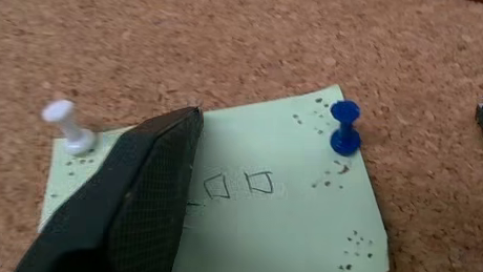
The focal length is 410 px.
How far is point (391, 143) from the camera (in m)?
0.104
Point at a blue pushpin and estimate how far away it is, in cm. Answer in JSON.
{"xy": [344, 126], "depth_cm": 9.6}
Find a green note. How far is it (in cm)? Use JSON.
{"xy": [274, 218], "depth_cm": 9.2}
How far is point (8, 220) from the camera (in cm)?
9.2
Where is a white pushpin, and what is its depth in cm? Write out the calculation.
Position in the image: (68, 124)
Opposite edges: (51, 102), (89, 152)
Apparent span = sqrt((89 - 51)^2 + (152 - 102)^2) = 63 px
Physical span ≈ 1.5 cm
Distance = focal length * physical span / apparent span = 410 * 1.5 / 63 = 9.8 cm
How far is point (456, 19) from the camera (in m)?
0.131
